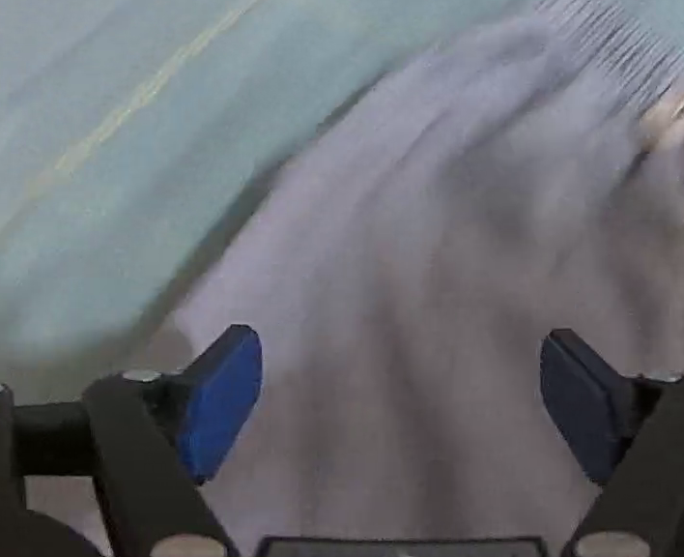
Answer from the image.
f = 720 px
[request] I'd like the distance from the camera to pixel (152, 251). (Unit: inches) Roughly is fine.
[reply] 9 in
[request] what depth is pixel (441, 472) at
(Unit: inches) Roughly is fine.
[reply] 8 in
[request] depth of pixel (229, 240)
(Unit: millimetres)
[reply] 244 mm
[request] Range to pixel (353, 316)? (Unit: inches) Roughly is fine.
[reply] 9 in
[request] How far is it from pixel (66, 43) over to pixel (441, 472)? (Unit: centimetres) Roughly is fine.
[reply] 23 cm
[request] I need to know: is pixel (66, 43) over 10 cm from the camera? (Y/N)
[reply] Y
